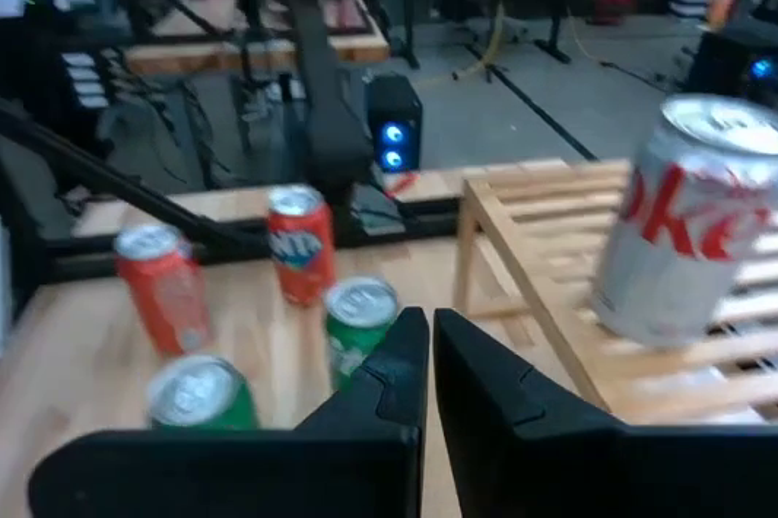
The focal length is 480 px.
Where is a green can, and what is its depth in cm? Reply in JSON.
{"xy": [200, 399], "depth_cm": 29.4}
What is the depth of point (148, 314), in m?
0.443
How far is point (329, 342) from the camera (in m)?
0.364
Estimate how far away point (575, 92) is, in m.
3.494
